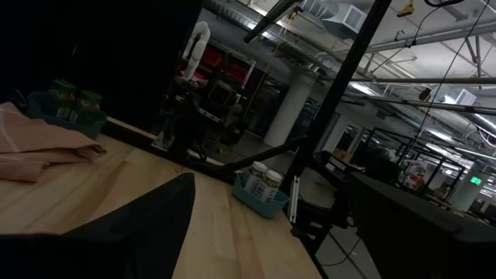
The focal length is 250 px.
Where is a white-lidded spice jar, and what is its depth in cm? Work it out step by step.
Pixel: (257, 170)
Endpoints: (246, 190), (261, 162)
Size in the image = √((261 - 246)² + (190 - 162)²) = 32 px
Physical size ≈ 8.7 cm
Depth = focal length · physical size / size in the image = 250 · 8.7 / 32 = 68.0 cm
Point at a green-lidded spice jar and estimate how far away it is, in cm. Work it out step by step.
Pixel: (85, 111)
Endpoints: (80, 123), (93, 92)
Size in the image = √((93 - 80)² + (123 - 92)²) = 34 px
Physical size ≈ 8.3 cm
Depth = focal length · physical size / size in the image = 250 · 8.3 / 34 = 61.0 cm
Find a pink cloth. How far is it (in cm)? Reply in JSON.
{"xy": [39, 143], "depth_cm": 45.1}
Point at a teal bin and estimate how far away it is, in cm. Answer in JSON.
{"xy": [267, 209], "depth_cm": 66.8}
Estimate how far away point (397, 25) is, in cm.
323.9
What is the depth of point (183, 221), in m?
0.092
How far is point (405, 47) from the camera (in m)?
3.497
